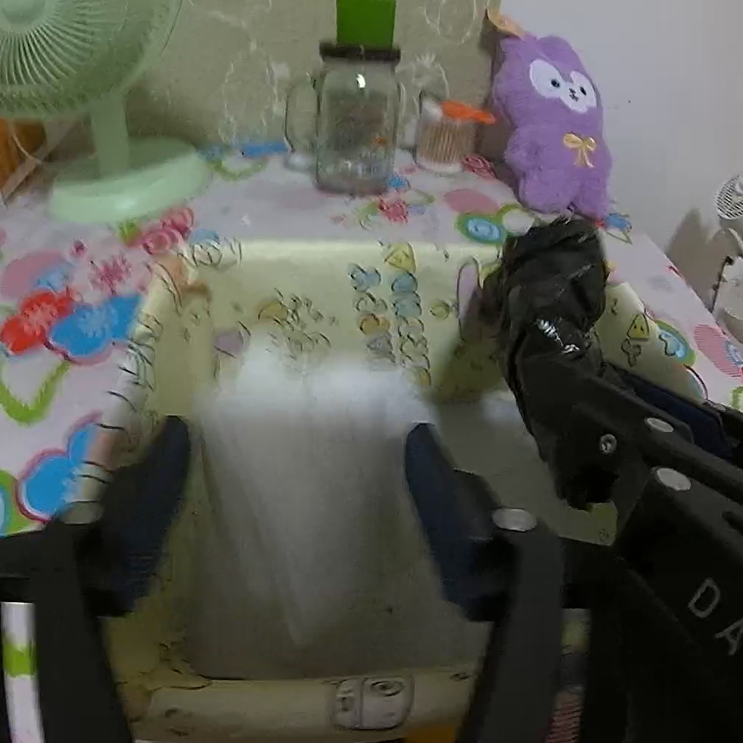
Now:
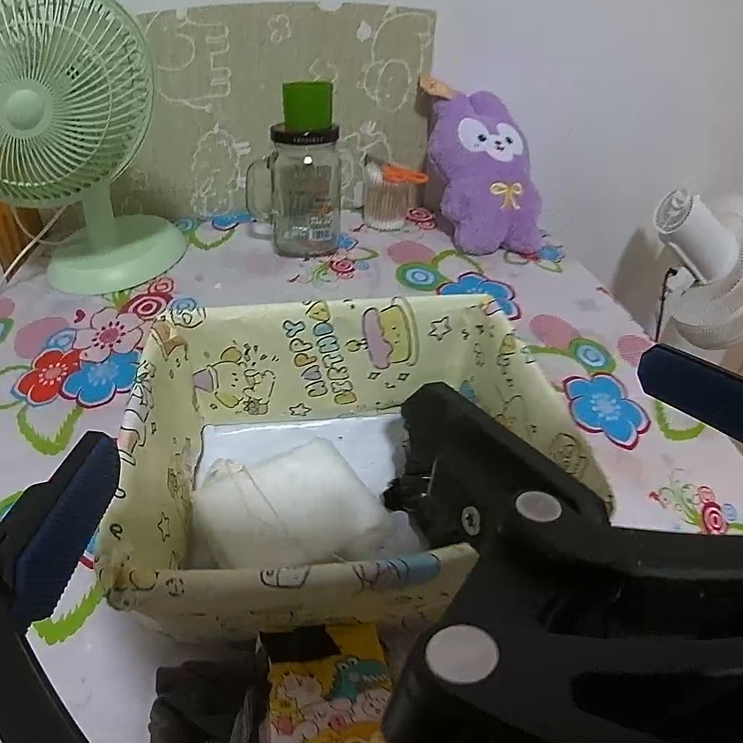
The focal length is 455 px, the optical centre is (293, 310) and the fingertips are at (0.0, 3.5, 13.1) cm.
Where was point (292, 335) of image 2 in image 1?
[362, 289]
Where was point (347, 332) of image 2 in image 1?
[436, 290]
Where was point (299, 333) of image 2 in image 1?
[371, 286]
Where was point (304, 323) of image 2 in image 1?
[380, 272]
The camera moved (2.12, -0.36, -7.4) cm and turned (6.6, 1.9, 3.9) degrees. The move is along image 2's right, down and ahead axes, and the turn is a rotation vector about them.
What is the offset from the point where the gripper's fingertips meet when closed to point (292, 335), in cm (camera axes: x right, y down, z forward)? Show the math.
Match in image 1: (362, 289)
Lens distortion: small
With the camera's turn undone = (362, 289) rotated by (-6.6, -1.9, -3.9) degrees = (347, 337)
Disparity in x = 347 - 292 = 55 px
Pixels from centre = 347 - 293 = 54 px
Depth = (focal length * move right - pixels from centre * move ahead) / disparity = (455 * 2.12 - 54 * (-7.4)) / 55 = (964.6 - (-399.6)) / 55 = 1364.2 / 55 = 24.8 cm
Right of the camera = (x - centre x) * depth / focal length = (292 - 293) * 24.8 / 455 = -0.1 cm
Down from the camera = (y - centre y) * depth / focal length = (335 - 310) * 24.8 / 455 = 1.4 cm
From the fingertips = (right, down, depth) - fingertips = (-0.1, 1.4, 24.8) - (0.0, 3.5, 13.1) = (-0.1, -2.1, 11.7) cm
Between the fingers? no
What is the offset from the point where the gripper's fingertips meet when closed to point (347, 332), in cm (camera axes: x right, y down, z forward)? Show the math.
Match in image 1: (436, 290)
Lens distortion: small
With the camera's turn undone = (436, 290) rotated by (-6.6, -1.9, -3.9) degrees = (420, 333)
Disparity in x = 420 - 347 = 73 px
Pixels from centre = 420 - 293 = 127 px
Depth = (focal length * move right - pixels from centre * move ahead) / disparity = (455 * 2.12 - 127 * (-7.4)) / 73 = (964.6 - (-939.8)) / 73 = 1904.4 / 73 = 26.1 cm
Right of the camera = (x - centre x) * depth / focal length = (347 - 293) * 26.1 / 455 = 3.1 cm
Down from the camera = (y - centre y) * depth / focal length = (332 - 310) * 26.1 / 455 = 1.3 cm
From the fingertips = (right, down, depth) - fingertips = (3.1, 1.3, 26.1) - (0.0, 3.5, 13.1) = (3.1, -2.2, 13.0) cm
Between the fingers? no
